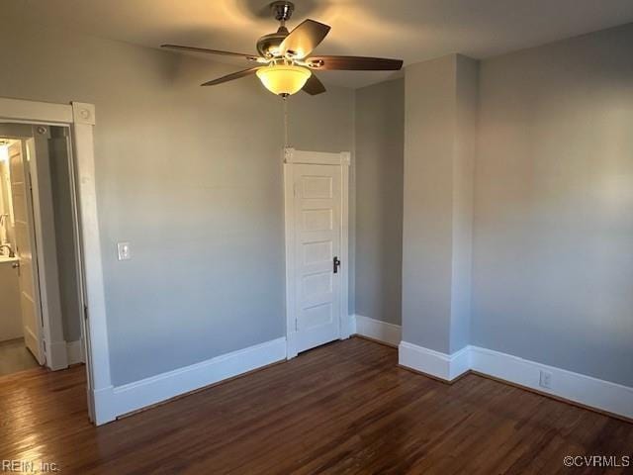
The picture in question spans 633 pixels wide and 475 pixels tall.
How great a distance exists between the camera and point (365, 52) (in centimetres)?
324

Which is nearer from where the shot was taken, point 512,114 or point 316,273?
point 512,114

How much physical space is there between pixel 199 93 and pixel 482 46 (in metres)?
2.20

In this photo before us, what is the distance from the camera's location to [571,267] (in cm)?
320

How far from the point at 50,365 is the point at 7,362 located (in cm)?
55

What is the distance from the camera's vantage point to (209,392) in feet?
11.5

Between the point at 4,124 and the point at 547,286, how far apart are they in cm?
481

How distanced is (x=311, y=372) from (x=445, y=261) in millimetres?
1557

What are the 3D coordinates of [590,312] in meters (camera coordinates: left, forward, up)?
(-2.02, 3.13, -0.55)

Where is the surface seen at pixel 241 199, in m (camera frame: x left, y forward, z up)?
(0.65, 3.71, 0.33)

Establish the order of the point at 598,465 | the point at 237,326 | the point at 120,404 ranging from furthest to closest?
the point at 237,326 → the point at 120,404 → the point at 598,465

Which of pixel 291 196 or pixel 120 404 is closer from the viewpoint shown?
pixel 120 404

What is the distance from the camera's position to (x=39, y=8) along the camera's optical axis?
2.39m

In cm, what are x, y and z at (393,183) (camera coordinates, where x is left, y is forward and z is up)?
(-78, 433, 55)

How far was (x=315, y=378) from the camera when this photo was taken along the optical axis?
3750mm

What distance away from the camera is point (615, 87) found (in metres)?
2.90

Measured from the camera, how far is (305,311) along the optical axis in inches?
170

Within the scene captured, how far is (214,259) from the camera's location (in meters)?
3.57

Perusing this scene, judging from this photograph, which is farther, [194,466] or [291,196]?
[291,196]

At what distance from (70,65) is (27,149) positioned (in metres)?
1.61

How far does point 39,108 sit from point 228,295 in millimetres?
1935

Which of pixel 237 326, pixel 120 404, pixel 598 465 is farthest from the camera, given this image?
pixel 237 326

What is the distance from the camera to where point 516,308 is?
353 centimetres
